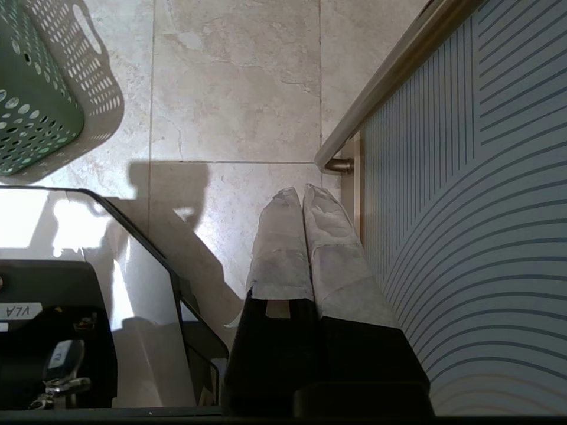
The striped panel at column 510, row 207 has a depth from the camera of 0.272 meters.
In camera coordinates, point column 477, row 307 has a depth of 0.308 meters.
Comparing point column 57, row 122 with point column 129, row 211, the object at greater depth is point column 129, row 211.
Measured in 3D, the distance from the striped panel at column 510, row 207 to point column 107, row 297 is 0.436 meters.
Checking point column 136, row 137 against point column 542, row 181, the one with less depth is point column 542, row 181.
The distance from the camera to point column 83, row 85 is 0.712 meters.
